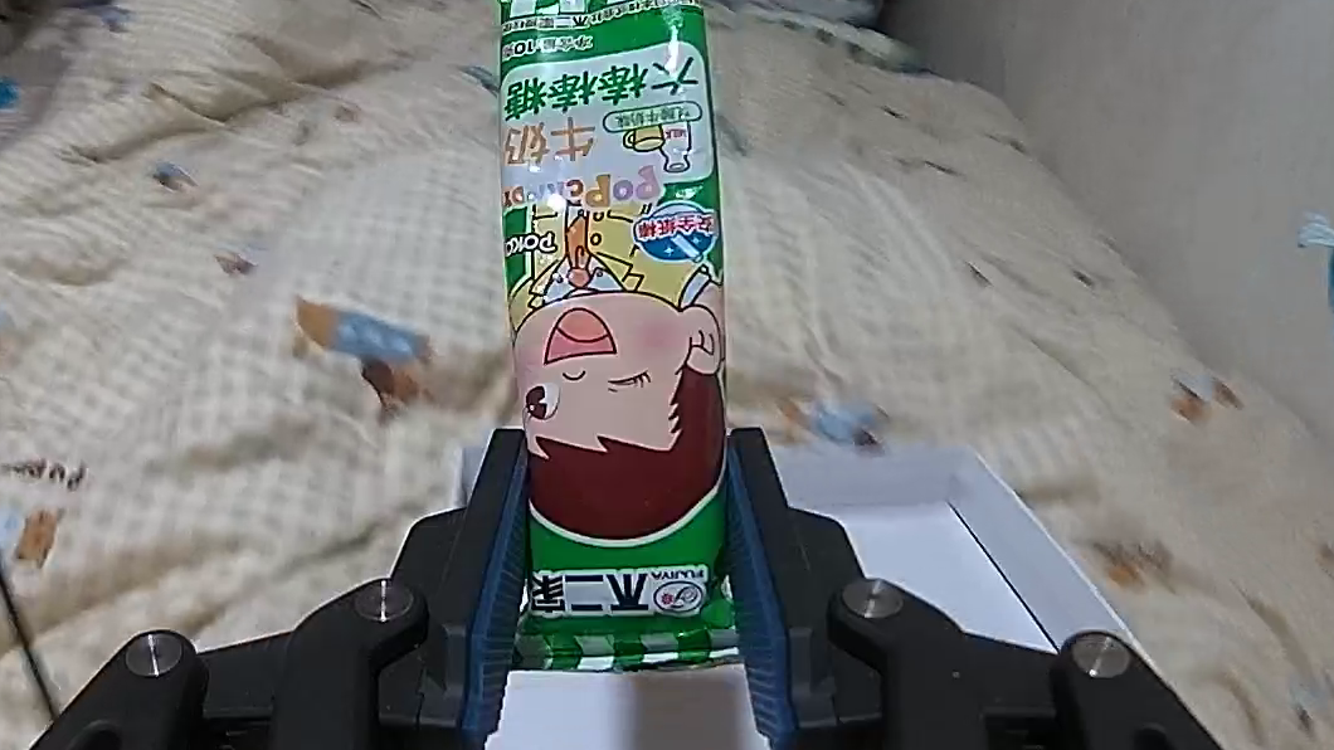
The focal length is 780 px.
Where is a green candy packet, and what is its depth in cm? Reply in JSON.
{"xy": [613, 258], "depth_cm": 11.7}
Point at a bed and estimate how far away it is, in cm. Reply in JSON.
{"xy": [141, 283], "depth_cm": 44.1}
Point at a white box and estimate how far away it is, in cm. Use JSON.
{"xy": [997, 560], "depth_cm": 33.0}
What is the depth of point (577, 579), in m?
0.109
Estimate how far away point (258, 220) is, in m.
0.542
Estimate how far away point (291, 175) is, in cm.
59.7
